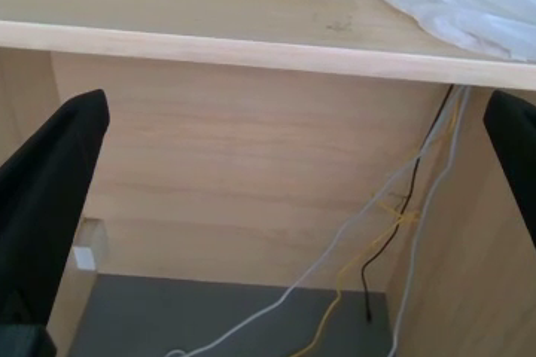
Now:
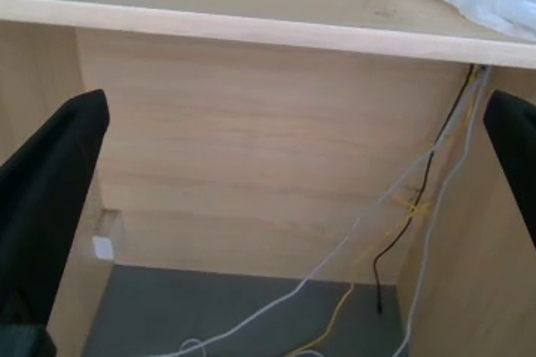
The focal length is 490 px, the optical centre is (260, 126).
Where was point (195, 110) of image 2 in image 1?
[173, 118]
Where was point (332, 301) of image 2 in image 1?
[320, 309]
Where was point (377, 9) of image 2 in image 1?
[330, 23]
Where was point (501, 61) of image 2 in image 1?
[463, 80]
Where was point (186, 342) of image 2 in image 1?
[170, 354]
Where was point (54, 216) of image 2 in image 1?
on the gripper
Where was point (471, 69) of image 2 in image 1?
hidden
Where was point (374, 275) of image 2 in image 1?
[362, 283]
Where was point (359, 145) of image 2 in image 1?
[343, 151]
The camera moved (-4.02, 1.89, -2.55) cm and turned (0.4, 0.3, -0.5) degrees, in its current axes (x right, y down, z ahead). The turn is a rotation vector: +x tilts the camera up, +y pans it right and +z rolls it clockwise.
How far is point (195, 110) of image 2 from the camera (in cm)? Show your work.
In image 1: (173, 118)
Lens distortion: small
Corrected for the turn = (173, 118) rotated by (-0.4, -0.3, 0.5) degrees = (170, 121)
Parallax in x = 170 − 195 = -25 px
Pixels from centre = 170 − 260 = -90 px
Depth = (focal length × move right − pixels from centre × move ahead) ÷ parallax = (490 × (-4.02) − (-90) × (-2.55)) ÷ (-25) = (-1969.8 − 229.5) ÷ (-25) = -2199.3 ÷ (-25) = 88.0 cm
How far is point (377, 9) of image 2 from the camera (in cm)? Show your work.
In image 1: (330, 23)
Lens distortion: small
Corrected for the turn = (330, 23) rotated by (-0.4, -0.3, 0.5) degrees = (328, 27)
Parallax in x = 328 − 377 = -49 px
Pixels from centre = 328 − 260 = 68 px
Depth = (focal length × move right − pixels from centre × move ahead) ÷ parallax = (490 × (-4.02) − 68 × (-2.55)) ÷ (-49) = (-1969.8 − (-173.4)) ÷ (-49) = -1796.4 ÷ (-49) = 36.7 cm
